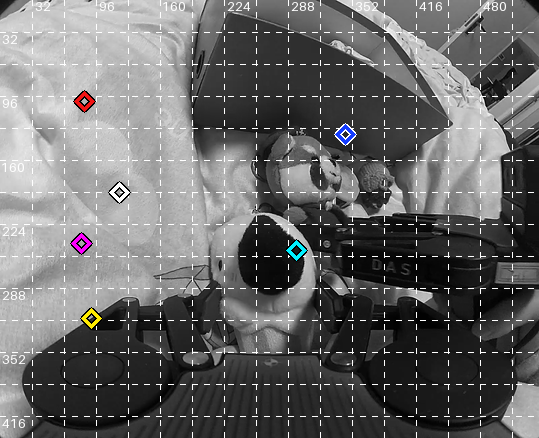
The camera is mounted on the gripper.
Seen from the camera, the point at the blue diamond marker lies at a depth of 0.253m.
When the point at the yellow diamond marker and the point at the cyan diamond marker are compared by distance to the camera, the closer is the point at the yellow diamond marker.
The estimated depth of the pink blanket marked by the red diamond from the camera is 0.106m.
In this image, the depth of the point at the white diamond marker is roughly 0.123m.
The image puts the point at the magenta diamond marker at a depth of 0.101m.
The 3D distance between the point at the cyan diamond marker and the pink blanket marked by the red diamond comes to 0.150m.
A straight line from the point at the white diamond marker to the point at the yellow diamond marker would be 0.078m long.
